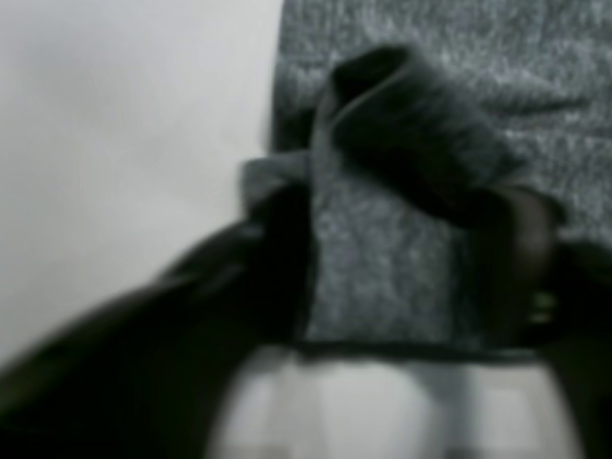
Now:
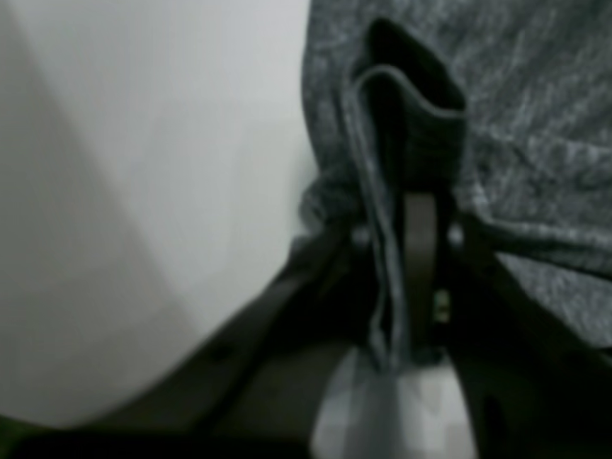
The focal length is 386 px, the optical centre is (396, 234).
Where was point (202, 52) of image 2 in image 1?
out of view
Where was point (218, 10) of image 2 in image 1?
out of view
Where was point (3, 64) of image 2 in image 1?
out of view
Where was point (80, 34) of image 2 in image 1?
out of view
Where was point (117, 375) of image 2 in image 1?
out of view
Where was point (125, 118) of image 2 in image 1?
out of view
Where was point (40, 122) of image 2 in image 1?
out of view
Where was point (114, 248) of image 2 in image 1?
out of view
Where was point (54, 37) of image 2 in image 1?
out of view
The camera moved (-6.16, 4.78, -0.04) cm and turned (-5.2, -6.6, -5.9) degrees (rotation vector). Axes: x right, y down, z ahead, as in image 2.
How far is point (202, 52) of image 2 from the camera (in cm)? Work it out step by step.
Match in image 1: out of view, so can't triangulate
Estimated depth ≈ 11.1 cm
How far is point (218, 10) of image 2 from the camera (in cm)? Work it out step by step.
Match in image 1: out of view, so can't triangulate
Estimated depth ≈ 10.9 cm
